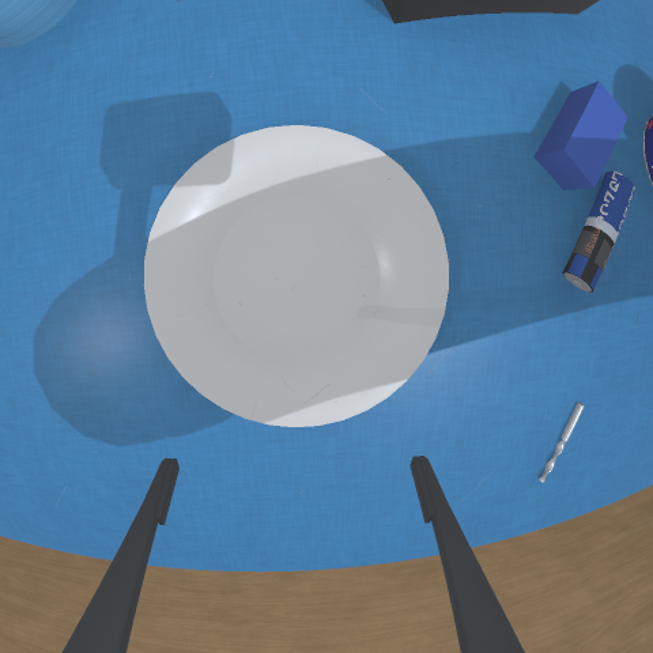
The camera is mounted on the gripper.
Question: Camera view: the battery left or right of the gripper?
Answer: right

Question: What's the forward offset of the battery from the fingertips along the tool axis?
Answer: 86 millimeters

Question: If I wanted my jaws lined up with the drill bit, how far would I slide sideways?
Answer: 181 millimeters right

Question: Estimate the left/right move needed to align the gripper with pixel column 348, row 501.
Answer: 37 millimeters right

